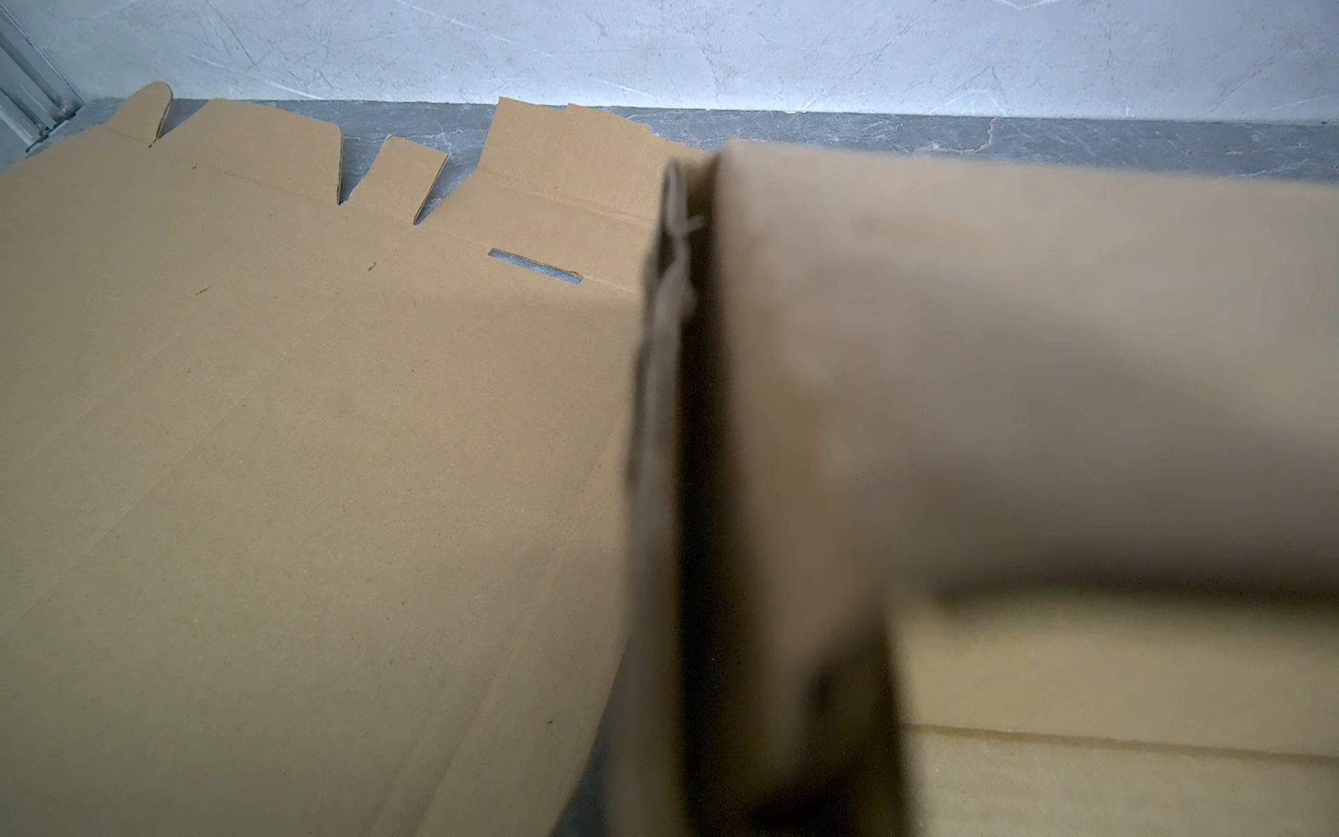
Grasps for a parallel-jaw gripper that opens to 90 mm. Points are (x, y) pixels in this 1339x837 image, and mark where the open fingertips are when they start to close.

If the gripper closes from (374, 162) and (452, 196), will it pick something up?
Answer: Yes

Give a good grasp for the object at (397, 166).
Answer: [[365, 165], [457, 195]]

